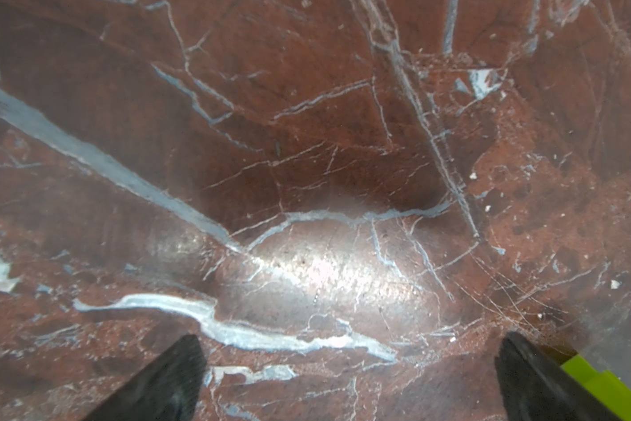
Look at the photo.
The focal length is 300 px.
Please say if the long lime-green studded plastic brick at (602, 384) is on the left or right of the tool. The long lime-green studded plastic brick at (602, 384)? right.
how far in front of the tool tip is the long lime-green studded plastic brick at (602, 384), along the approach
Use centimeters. Around 1.9 centimeters to go.
